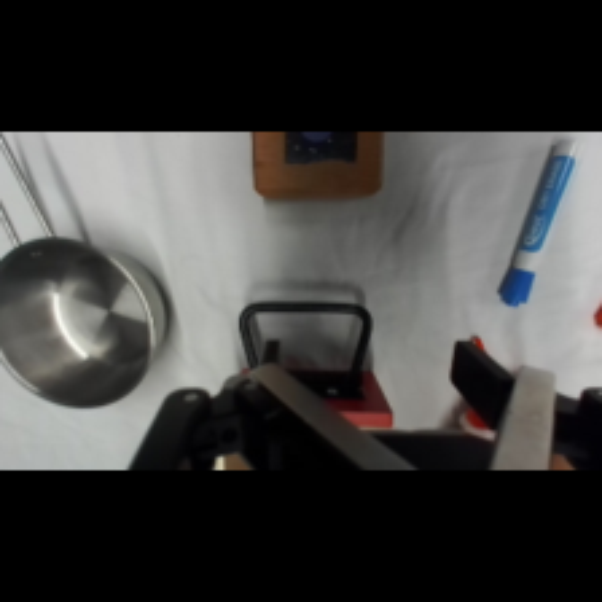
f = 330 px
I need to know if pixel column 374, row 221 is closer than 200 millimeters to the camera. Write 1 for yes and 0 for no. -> 0
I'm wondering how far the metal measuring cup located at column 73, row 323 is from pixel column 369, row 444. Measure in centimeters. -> ~31.5 centimeters
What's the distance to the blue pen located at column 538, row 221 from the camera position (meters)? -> It's roughly 0.244 meters from the lens.
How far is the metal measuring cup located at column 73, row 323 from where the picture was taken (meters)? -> It's 0.296 meters away.
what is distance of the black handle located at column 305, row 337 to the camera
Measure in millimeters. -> It's roughly 288 millimeters from the lens.
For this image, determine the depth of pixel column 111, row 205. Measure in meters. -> 0.275 meters or so.
